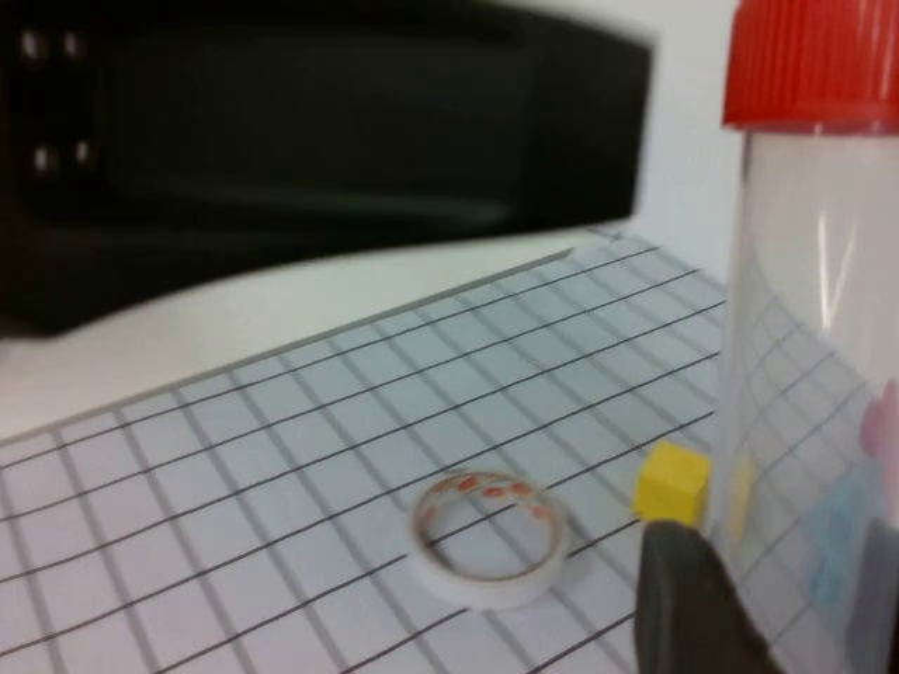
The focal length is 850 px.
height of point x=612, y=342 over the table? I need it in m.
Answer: 0.000 m.
